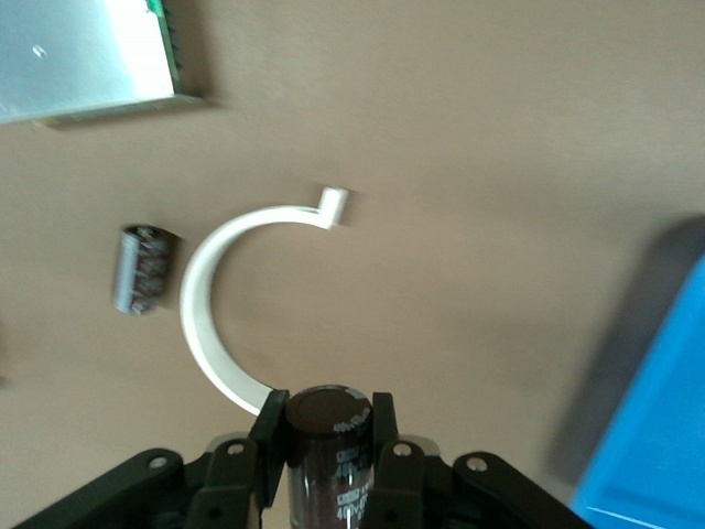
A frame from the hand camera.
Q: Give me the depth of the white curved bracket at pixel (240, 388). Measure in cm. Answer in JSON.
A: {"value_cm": 32.8}
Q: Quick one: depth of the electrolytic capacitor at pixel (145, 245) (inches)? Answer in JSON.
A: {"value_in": 11.7}
